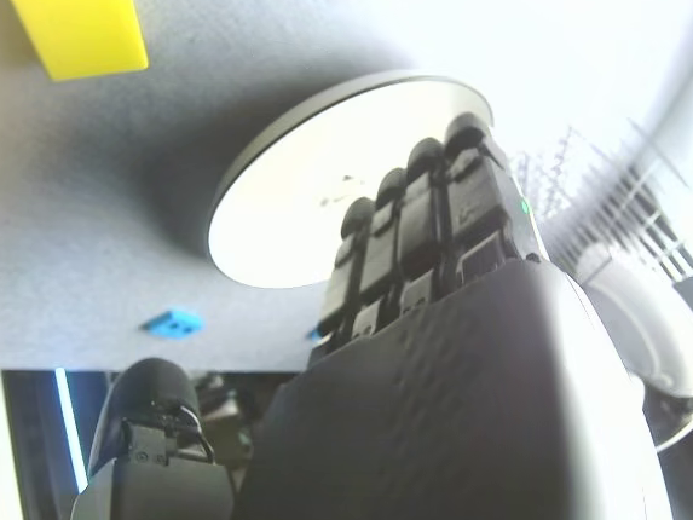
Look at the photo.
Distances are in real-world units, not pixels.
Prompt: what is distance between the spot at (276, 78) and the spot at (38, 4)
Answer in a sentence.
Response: In the real scene, the spot at (276, 78) and the spot at (38, 4) are separated by 0.091m, point to point.

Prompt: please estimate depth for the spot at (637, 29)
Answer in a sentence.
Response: Along the camera's viewing axis, the spot at (637, 29) is 0.276m out.

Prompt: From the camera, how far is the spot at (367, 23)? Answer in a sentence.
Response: The range from the camera to the spot at (367, 23) is 0.178m.

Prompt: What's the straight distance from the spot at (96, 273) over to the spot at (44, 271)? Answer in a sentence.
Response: The estimated distance from the spot at (44, 271) to the spot at (96, 273) is 0.026m.

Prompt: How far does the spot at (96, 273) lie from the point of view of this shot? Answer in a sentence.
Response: The estimated depth of the spot at (96, 273) from the camera is 0.239m.

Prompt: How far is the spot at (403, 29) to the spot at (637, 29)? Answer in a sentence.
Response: As the crow flies, the spot at (403, 29) to the spot at (637, 29) is 0.207m.

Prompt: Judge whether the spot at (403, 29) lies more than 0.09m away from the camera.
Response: Yep.

